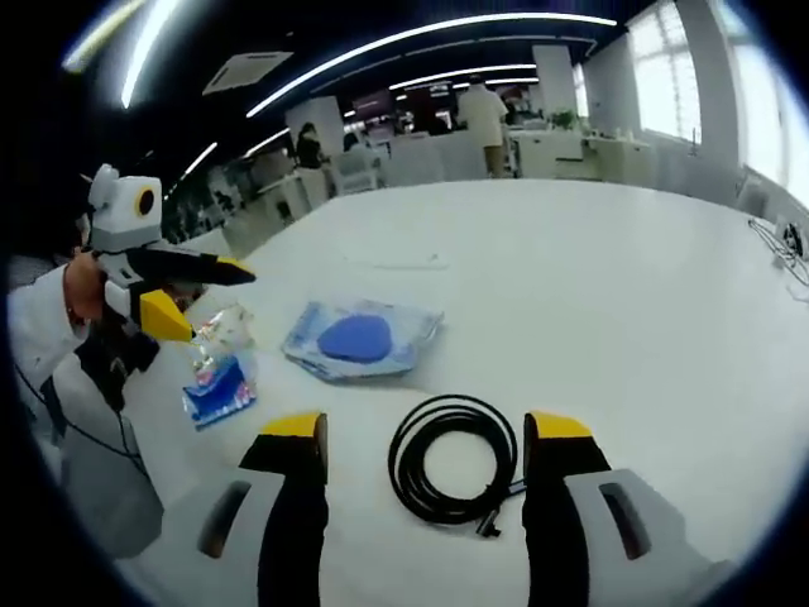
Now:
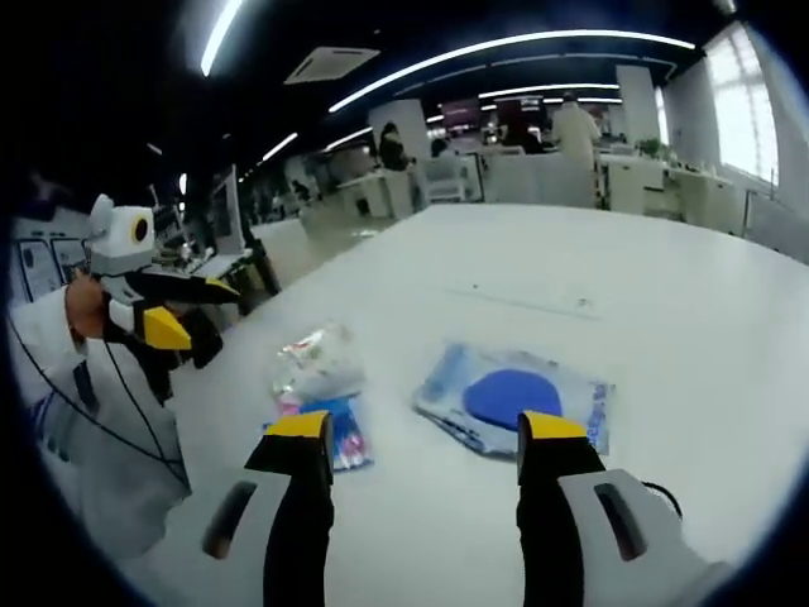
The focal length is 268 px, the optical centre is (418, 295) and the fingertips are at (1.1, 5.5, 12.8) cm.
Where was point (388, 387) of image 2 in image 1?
[269, 345]
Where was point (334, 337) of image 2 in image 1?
[233, 314]
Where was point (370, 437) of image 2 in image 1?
[254, 383]
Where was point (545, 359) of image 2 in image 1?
[384, 304]
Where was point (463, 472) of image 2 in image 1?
[316, 397]
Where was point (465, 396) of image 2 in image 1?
[319, 341]
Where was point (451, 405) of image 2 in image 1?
[309, 349]
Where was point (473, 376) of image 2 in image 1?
[325, 325]
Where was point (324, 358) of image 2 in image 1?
[222, 330]
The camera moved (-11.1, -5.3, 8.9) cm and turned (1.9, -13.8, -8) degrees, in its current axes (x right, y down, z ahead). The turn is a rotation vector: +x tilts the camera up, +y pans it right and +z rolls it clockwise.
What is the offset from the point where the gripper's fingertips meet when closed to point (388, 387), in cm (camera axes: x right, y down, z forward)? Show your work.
In image 1: (269, 345)
Lens distortion: large, but it has little effect on this depth
Without the rotation = (269, 345) rotated by (-1.9, 13.8, 8) degrees = (339, 334)
Parallax in y = 334 - 387 = -53 px
Pixels from centre = 334 - 295 = 39 px
Depth = (focal length * move down - pixels from centre * move ahead) / parallax = (268 * (-5.3) - 39 * 8.9) / (-53) = (-1420.4 - 347.1) / (-53) = -1767.5 / (-53) = 33.3 cm
Right of the camera: about -3.9 cm
Down from the camera: about 12.0 cm
Offset = (right, down, depth) - fingertips = (-3.9, 12.0, 33.3) - (1.1, 5.5, 12.8) = (-5.0, 6.5, 20.5) cm
Is that point where the fingertips would close? no
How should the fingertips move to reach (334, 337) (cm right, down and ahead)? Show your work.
In image 1: (233, 314)
Lens distortion: too large to triangulate
Depth by eye: about 34.3 cm
Right of the camera: about -11.3 cm
Down from the camera: about 5.6 cm
Offset = (right, down, depth) - fingertips = (-11.3, 5.6, 34.3) - (1.1, 5.5, 12.8) = (-12.4, 0.1, 21.5) cm
Is that point where the fingertips would close? no
